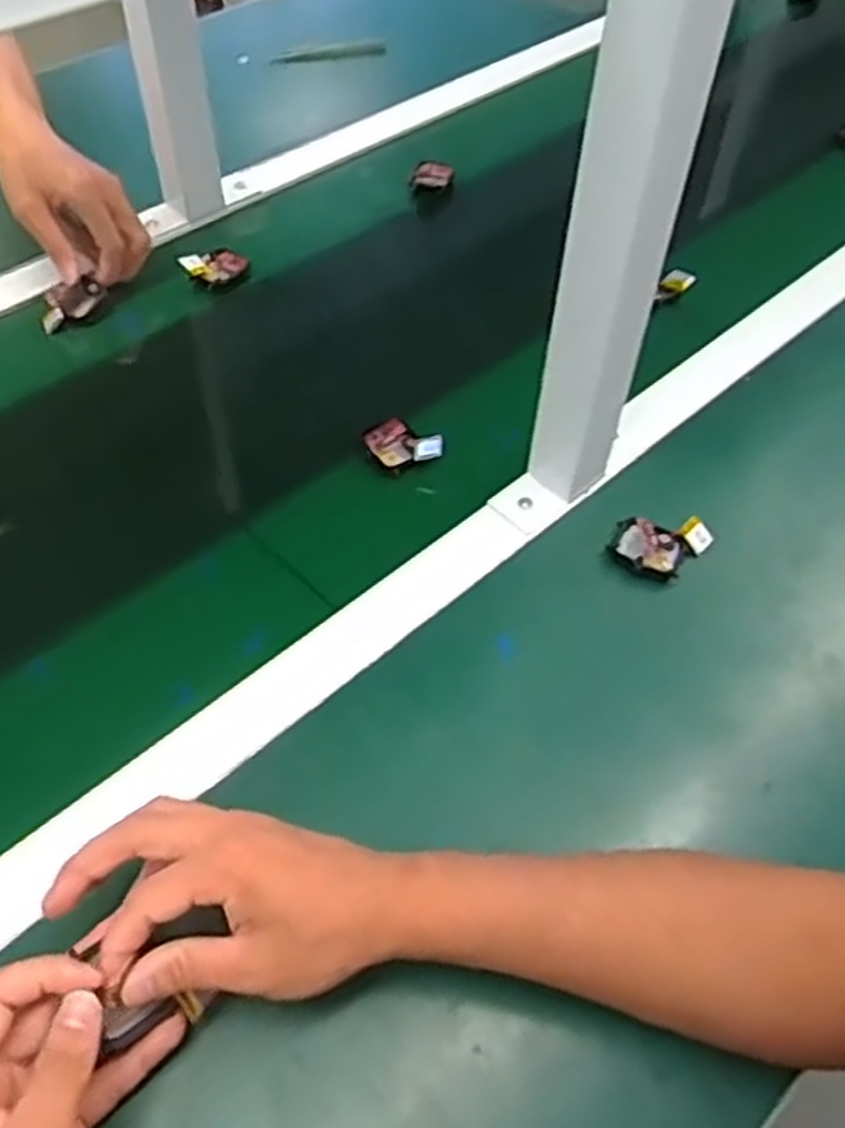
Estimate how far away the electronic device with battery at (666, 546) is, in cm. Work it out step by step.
Edges: (606, 547), (711, 545)
Physical size: about 6.9 cm
Size in pixels = sqrt((711 - 606)^2 + (547 - 545)^2) = 105 px
Focal length: about 930 px
Distance = focal length * physical size / size in pixels = 930 * 6.9 / 105 = 61.1 cm
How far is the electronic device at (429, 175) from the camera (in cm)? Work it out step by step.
Edges: (410, 176), (454, 175)
Physical size: about 4.2 cm
Size in pixels = sqrt((454 - 410)^2 + (176 - 175)^2) = 44 px
Distance = focal length * physical size / size in pixels = 930 * 4.2 / 44 = 88.8 cm
